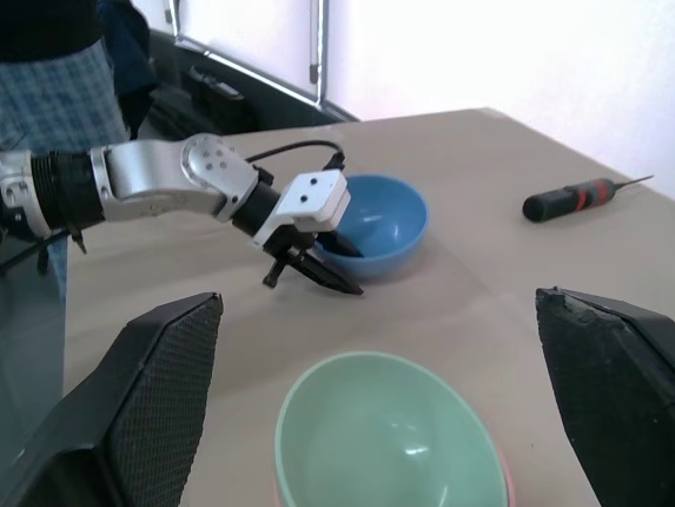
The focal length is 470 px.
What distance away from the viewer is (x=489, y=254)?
1.708 ft

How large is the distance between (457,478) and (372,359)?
0.268 feet

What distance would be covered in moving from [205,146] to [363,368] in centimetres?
21.8

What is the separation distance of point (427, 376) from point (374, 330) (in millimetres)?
138

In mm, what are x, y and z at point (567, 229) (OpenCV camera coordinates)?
(286, -30, 579)

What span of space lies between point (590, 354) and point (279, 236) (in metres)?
0.34

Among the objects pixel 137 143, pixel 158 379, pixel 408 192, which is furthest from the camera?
pixel 408 192

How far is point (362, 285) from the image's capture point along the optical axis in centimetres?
46.3

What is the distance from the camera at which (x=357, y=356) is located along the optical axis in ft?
0.92

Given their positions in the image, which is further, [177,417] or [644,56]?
[644,56]

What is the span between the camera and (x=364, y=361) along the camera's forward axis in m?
0.28

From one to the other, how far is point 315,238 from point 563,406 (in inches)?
12.82

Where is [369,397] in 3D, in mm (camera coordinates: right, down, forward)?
(20, 90, 290)

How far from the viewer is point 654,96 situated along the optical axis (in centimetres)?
82.7

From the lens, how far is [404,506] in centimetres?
26.9

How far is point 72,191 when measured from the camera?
334 millimetres

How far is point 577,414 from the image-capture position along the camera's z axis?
83mm

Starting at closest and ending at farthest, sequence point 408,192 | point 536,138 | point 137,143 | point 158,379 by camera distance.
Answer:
point 158,379 < point 137,143 < point 408,192 < point 536,138

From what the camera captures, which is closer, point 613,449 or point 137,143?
point 613,449

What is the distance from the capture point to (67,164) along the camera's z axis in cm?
33.6

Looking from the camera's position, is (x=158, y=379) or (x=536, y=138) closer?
(x=158, y=379)

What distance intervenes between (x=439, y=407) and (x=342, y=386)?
0.06 metres

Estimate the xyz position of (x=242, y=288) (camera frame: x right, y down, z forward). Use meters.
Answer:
(-0.092, 0.034, 0.451)
